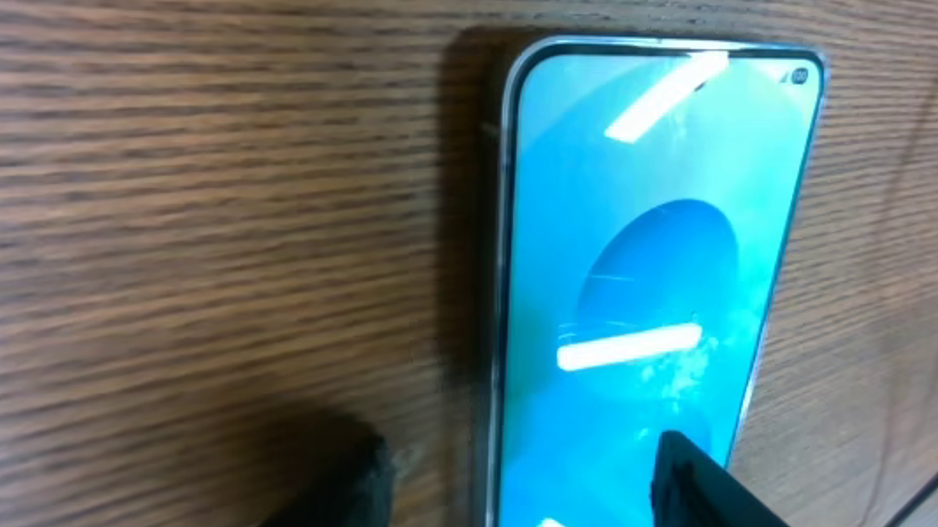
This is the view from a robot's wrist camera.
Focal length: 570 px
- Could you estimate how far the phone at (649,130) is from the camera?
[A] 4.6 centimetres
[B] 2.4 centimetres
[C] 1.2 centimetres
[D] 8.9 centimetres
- [D]
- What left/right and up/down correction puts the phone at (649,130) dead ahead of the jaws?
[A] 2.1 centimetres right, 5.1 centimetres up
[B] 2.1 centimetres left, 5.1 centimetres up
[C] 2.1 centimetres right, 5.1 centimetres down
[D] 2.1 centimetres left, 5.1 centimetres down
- [A]
